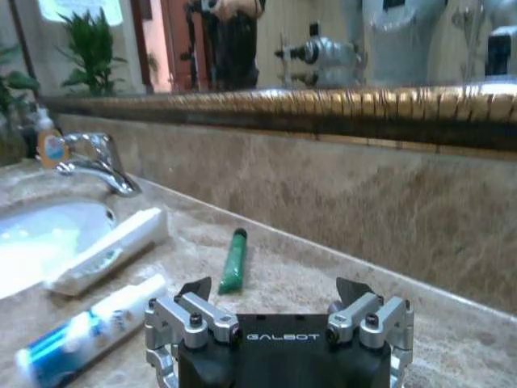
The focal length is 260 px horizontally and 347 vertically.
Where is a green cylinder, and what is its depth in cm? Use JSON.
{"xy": [234, 260], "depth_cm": 36.7}
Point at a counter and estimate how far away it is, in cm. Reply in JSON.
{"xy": [451, 340], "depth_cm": 26.9}
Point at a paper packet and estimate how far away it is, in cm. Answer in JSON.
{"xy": [109, 251], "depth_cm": 38.2}
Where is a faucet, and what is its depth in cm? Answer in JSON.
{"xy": [97, 162], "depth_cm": 66.9}
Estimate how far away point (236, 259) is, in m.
0.37
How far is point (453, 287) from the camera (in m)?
0.31
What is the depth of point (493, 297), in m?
0.29
